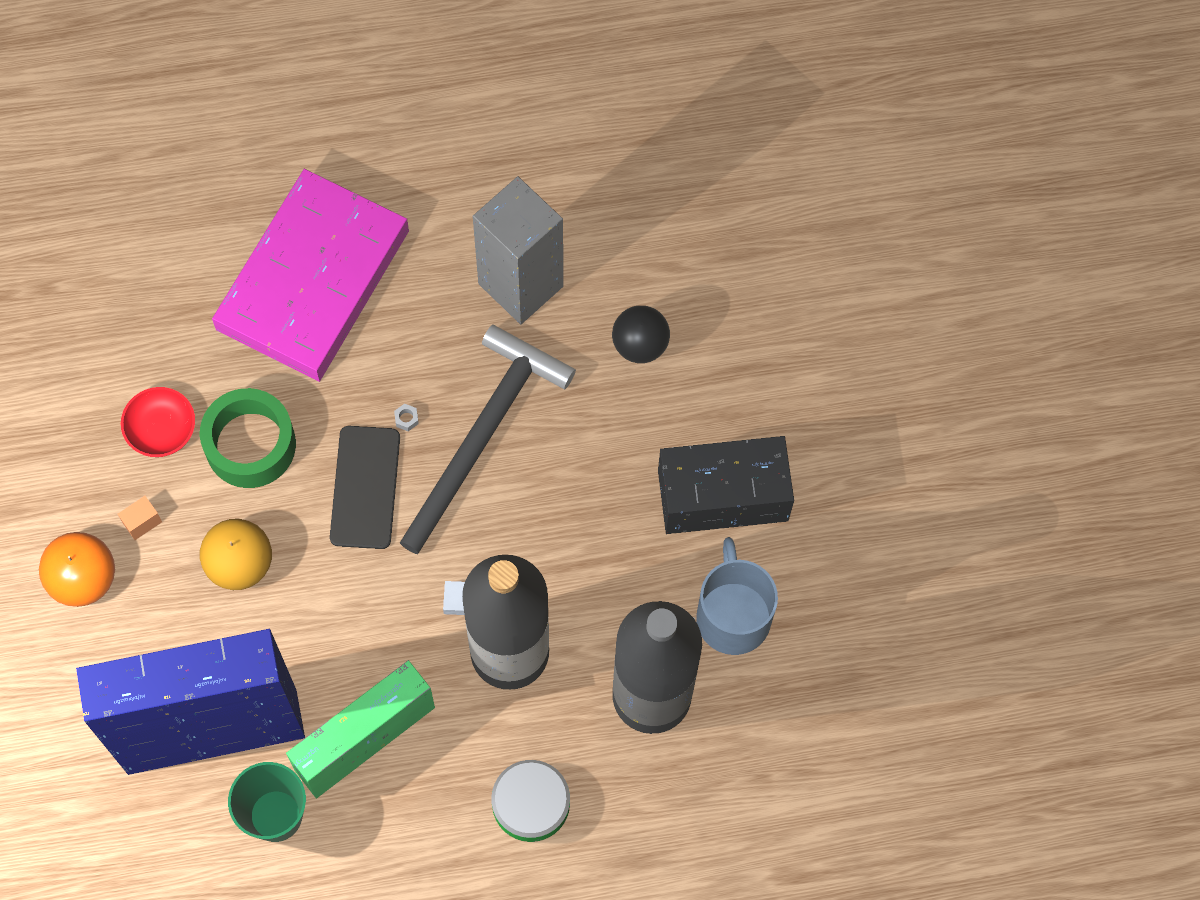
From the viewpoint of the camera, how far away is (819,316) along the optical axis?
2.97 meters

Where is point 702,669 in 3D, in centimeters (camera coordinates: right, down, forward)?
(11.4, 24.4, 283.4)

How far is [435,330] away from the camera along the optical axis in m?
2.96

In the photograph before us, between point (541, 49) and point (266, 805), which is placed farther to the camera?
point (541, 49)

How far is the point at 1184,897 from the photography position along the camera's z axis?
275.9 centimetres

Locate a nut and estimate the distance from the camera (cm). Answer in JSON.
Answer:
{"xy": [406, 424], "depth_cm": 290.7}

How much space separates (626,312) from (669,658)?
0.51 metres

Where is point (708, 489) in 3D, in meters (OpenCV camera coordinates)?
(0.120, 0.044, 2.817)

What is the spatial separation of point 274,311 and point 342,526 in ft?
0.86

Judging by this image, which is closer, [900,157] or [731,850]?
[731,850]

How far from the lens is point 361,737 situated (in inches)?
106.49

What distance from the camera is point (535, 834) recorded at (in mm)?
2739

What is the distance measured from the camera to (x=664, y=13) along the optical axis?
309.5 centimetres

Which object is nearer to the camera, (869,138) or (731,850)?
(731,850)

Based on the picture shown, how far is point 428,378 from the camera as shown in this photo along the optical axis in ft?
9.64

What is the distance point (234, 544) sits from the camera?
2797mm

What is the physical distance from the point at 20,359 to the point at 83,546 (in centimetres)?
27.6

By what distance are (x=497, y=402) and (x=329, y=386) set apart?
0.20m
